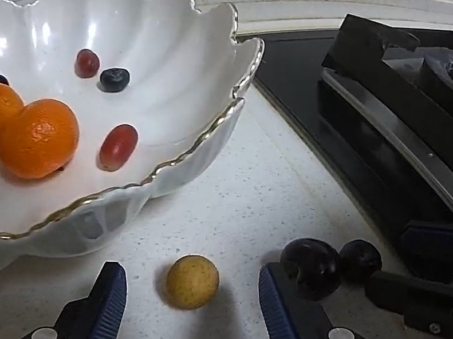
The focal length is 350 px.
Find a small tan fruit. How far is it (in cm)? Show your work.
Location: (193, 282)
Edges: (191, 254), (191, 310)
Size in pixels = 310 - 254 = 56 px
Actual size ≈ 2.4 cm
Depth = focal length · actual size / size in pixels = 350 · 2.4 / 56 = 15.0 cm
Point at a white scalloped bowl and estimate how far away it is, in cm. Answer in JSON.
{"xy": [196, 158], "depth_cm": 13.1}
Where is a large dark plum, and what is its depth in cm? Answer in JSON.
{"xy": [311, 269], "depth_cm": 13.7}
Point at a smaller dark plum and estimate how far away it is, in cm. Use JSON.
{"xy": [361, 259], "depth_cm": 14.7}
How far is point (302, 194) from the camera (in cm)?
19.3
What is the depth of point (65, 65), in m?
0.28
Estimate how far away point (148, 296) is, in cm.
15.1
